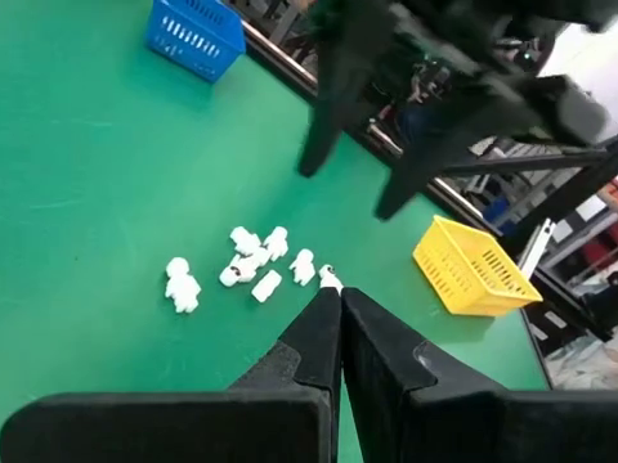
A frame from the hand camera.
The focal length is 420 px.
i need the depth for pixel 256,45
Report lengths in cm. Approx. 73.5 centimeters.
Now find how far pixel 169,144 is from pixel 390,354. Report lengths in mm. Approx. 345 millimeters.
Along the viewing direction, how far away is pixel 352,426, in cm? Approx. 25.8 centimeters.
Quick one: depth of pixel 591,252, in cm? Approx. 483.6 centimeters.
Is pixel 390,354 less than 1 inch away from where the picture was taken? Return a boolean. False
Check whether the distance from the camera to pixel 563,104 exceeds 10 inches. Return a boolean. False
